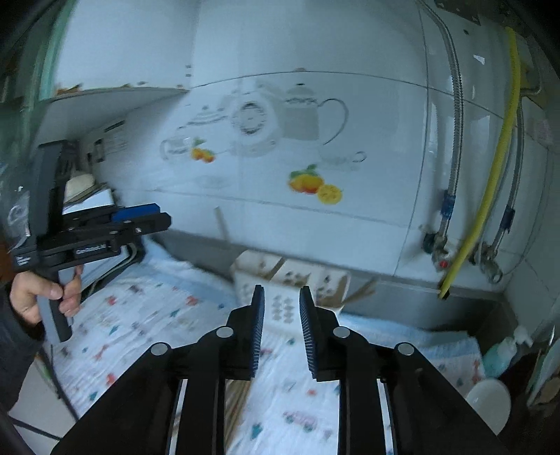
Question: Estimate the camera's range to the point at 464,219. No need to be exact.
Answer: 28 centimetres

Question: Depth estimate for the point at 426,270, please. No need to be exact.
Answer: 35 centimetres

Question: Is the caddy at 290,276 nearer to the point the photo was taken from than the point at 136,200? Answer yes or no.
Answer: Yes

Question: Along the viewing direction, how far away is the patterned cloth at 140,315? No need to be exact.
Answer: 41 centimetres

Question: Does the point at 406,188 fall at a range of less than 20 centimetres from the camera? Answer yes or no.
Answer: No

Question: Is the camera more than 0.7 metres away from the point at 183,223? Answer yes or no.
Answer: No

